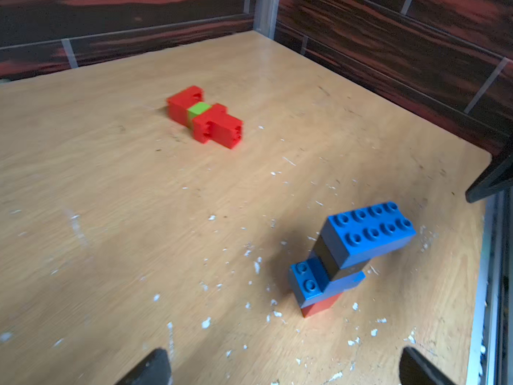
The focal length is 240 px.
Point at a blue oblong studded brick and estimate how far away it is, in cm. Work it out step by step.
Location: (361, 233)
Edges: (327, 245), (406, 218)
Span in the image = √((406 - 327)² + (245 - 218)²) = 83 px
Actual span ≈ 6.4 cm
Depth = focal length · actual span / span in the image = 240 · 6.4 / 83 = 18.5 cm
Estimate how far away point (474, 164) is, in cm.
51.3
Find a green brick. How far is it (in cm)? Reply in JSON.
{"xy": [201, 106], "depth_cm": 36.7}
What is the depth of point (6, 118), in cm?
31.6
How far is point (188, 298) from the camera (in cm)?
23.2
